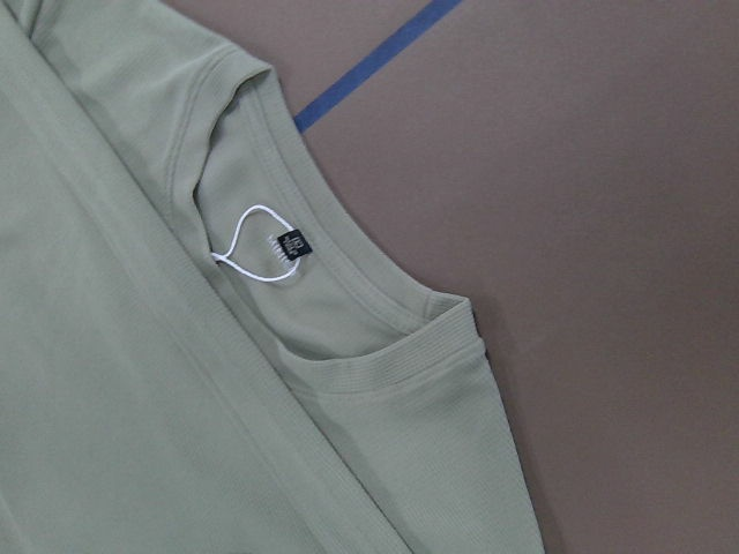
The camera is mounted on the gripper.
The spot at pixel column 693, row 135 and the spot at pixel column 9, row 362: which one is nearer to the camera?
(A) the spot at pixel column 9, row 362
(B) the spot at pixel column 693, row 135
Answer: B
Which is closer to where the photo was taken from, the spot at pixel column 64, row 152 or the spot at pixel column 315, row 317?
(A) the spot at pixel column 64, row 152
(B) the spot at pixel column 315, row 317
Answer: B
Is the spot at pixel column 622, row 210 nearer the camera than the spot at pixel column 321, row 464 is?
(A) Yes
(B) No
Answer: A
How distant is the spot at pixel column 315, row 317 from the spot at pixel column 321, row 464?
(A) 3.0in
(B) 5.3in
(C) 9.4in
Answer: A
